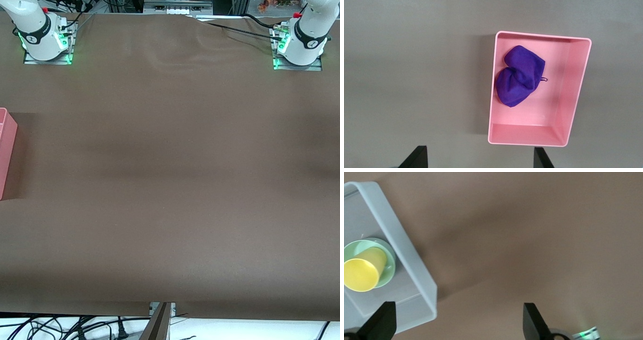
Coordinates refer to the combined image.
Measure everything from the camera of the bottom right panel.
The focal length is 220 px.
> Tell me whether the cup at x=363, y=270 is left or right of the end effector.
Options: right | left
left
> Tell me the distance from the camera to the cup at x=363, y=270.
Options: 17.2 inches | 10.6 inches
17.2 inches
